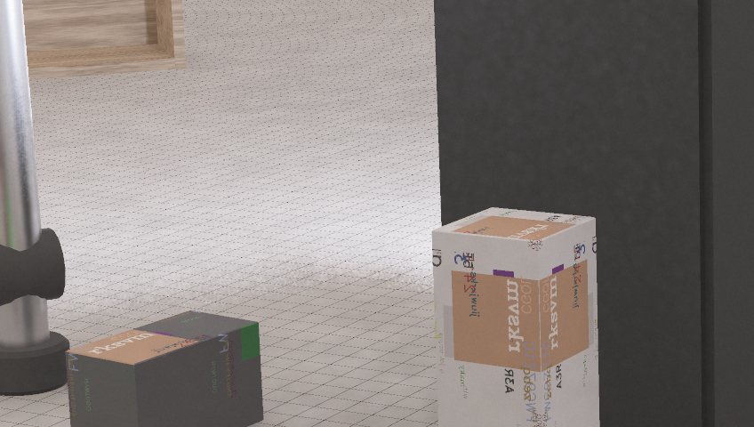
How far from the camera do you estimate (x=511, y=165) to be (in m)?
1.61

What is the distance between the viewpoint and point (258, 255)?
2206 millimetres

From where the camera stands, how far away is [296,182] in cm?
254.5

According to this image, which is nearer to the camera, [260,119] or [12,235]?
[12,235]

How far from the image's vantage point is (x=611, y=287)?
1.51 meters

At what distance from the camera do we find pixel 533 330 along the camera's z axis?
1355mm

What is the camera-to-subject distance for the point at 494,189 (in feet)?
5.35

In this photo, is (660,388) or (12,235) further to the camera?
(12,235)

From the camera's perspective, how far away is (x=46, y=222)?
7.843ft

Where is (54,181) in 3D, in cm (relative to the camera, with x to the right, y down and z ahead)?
(-36.5, -3.7, 261.0)

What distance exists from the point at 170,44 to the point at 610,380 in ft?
6.59

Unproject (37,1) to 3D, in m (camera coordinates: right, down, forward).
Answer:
(-0.520, -0.325, 3.526)

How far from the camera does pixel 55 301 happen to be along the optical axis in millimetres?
2062

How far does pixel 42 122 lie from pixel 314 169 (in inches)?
21.12

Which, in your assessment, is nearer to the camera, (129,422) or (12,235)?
(129,422)

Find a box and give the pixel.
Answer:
[169,374]

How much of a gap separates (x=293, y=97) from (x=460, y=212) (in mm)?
1460

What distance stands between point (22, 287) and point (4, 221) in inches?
2.06
